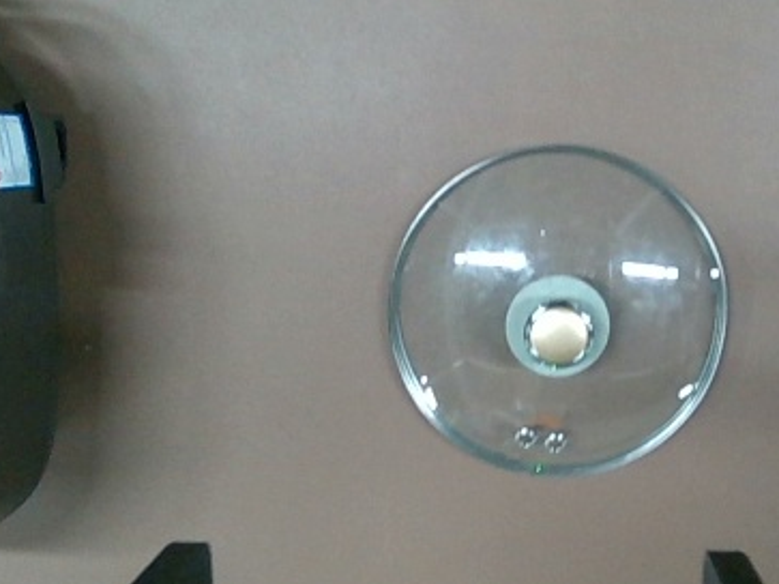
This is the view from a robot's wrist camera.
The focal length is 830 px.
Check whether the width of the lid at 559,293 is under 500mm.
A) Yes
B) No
A

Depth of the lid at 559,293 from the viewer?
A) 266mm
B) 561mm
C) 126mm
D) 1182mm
B

